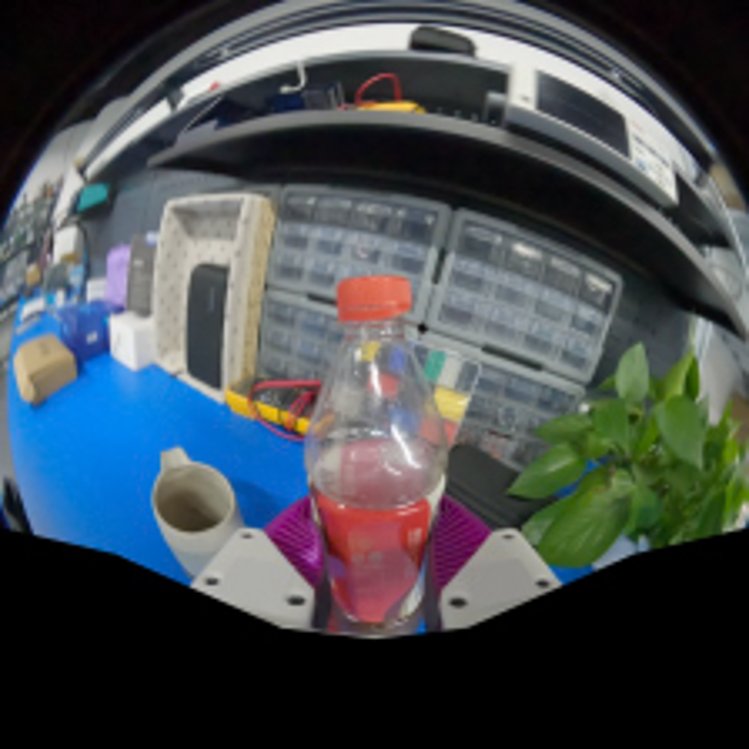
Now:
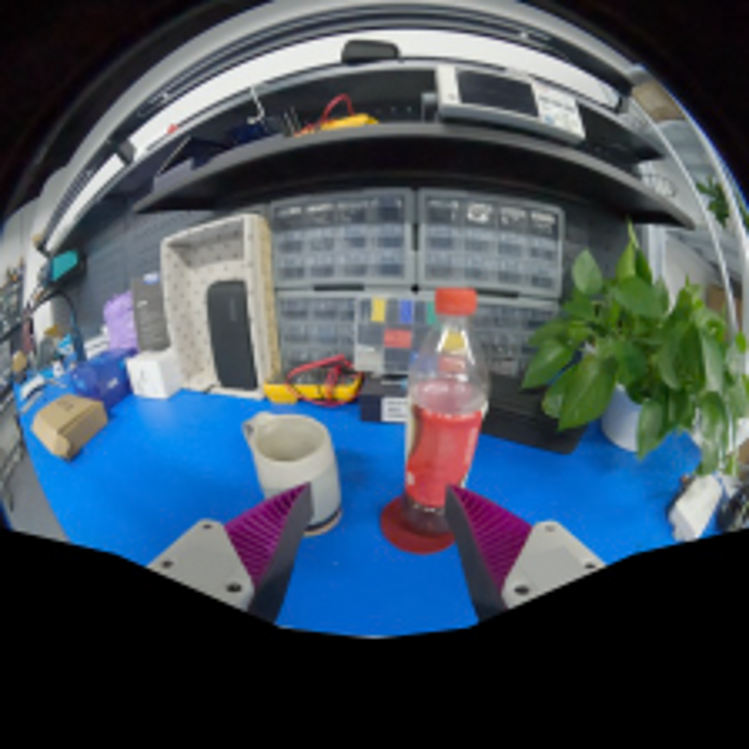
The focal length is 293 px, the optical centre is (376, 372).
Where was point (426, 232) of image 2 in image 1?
[453, 263]
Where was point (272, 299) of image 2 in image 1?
[260, 295]
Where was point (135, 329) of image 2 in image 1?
[126, 287]
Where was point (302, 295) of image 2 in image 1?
[293, 301]
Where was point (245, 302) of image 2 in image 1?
[224, 295]
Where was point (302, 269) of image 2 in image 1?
[300, 270]
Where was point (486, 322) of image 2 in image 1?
[495, 389]
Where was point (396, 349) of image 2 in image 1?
hidden
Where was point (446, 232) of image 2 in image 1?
[478, 270]
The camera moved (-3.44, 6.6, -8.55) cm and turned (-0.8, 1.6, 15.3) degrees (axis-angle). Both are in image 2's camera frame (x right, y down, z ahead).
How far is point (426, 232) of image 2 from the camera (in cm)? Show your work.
Same point in image 1: (453, 263)
Lens distortion: too large to triangulate
Estimated depth ~ 46.0 cm
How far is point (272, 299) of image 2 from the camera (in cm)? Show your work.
Same point in image 1: (260, 295)
Lens distortion: too large to triangulate
Estimated depth ~ 53.2 cm
